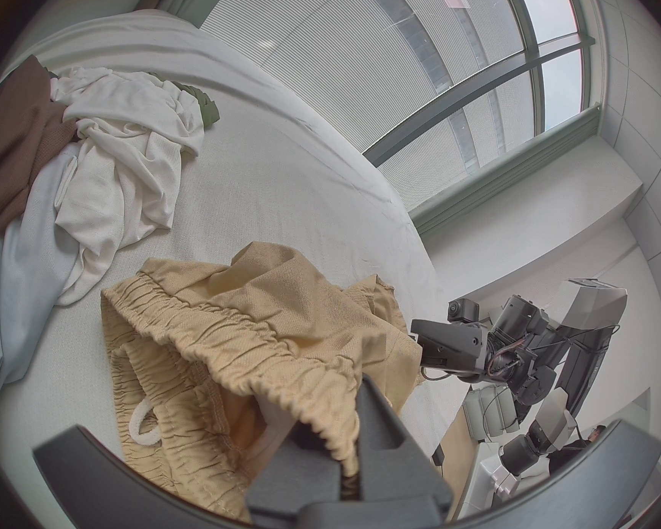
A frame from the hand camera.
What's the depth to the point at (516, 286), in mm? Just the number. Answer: 1720
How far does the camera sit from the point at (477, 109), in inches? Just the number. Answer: 38
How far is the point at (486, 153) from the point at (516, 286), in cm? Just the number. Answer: 155
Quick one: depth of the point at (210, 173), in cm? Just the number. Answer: 23
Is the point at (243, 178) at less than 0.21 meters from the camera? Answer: no
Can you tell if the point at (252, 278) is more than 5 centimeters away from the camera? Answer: yes
